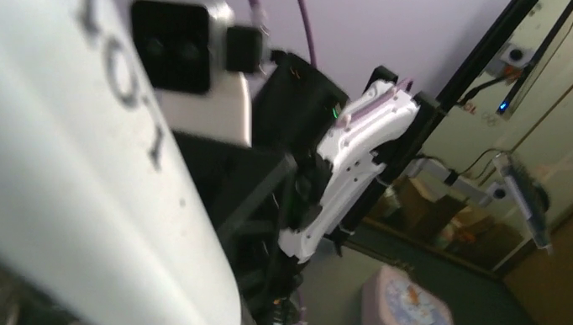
The estimated depth of pixel (283, 14) from the camera is 0.697 m.
The distance between the lens and pixel (384, 237) is 3.166 m.
Looking through the camera, pixel (397, 28) is about 0.709 m away.
As for pixel (324, 218) and pixel (415, 76), the farther away is pixel (415, 76).
The distance between the camera and pixel (206, 25) comes out to 0.157 m.
